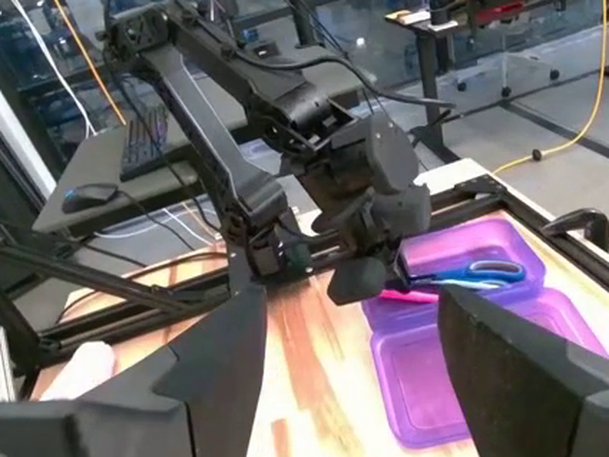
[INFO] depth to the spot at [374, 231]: 0.50 m.
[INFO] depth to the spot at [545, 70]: 3.32 m.
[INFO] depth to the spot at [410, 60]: 3.62 m.
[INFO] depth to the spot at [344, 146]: 0.46 m.
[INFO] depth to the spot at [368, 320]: 0.57 m.
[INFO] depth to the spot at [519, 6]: 2.07 m.
